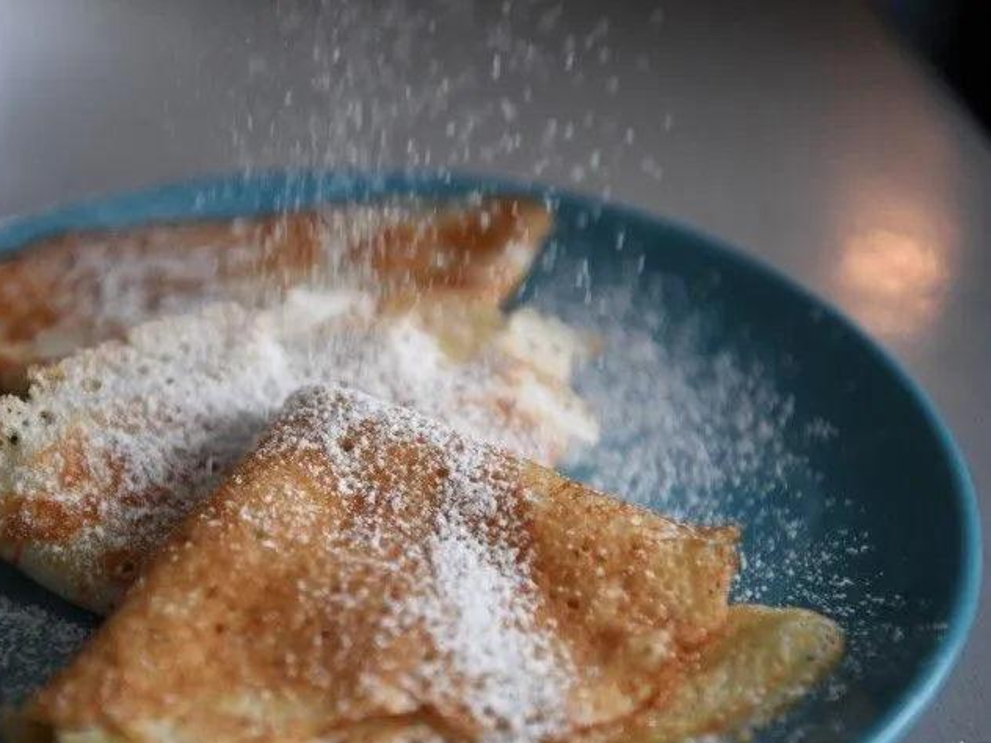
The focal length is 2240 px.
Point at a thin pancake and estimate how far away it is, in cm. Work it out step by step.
Pixel: (384, 619)
Endpoints: (27, 707), (736, 557)
Size in pixels = sqrt((736 - 27)**2 + (707 - 557)**2) = 725 px
True size ~ 12.3 cm
Depth = focal length * true size / size in pixels = 2240 * 12.3 / 725 = 38.0 cm
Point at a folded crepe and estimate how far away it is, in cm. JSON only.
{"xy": [192, 275], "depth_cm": 48.5}
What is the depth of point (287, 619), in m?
0.378
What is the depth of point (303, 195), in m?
0.517
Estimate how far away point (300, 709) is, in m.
0.366
